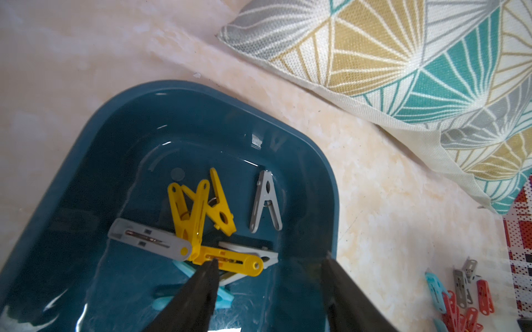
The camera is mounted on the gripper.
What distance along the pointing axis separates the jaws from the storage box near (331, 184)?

Looks like 65 mm.

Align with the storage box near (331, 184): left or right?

Confirmed: right.

